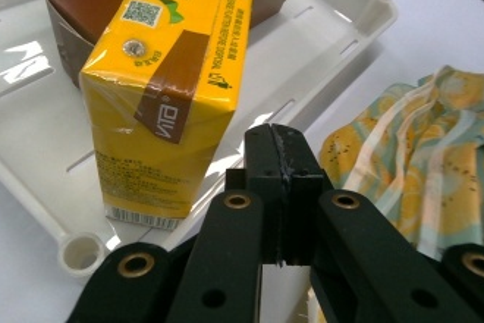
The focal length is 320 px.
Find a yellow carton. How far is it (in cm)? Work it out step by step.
Position in the image: (160, 77)
Opposite edges: (79, 78), (233, 109)
Apparent size = sqrt((233 - 79)^2 + (109 - 78)^2) = 157 px
Real size ≈ 3.9 cm
Depth = focal length * real size / apparent size = 320 * 3.9 / 157 = 7.9 cm
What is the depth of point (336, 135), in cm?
20.4
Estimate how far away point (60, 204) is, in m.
0.161
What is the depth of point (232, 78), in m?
0.089
